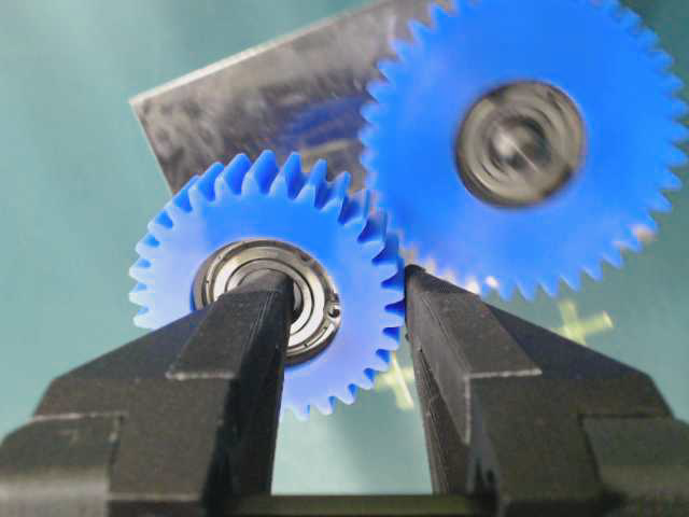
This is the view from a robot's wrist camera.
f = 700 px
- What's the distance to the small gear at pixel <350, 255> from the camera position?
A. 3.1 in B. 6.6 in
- B.
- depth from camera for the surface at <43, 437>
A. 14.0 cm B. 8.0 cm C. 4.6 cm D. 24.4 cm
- B.
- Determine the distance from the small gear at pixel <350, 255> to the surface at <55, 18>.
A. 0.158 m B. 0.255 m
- A.
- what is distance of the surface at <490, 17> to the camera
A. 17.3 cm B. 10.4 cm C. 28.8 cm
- A.
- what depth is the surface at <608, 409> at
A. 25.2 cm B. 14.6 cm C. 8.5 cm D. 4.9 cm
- C.
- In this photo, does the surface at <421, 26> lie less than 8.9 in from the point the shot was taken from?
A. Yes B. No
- A.
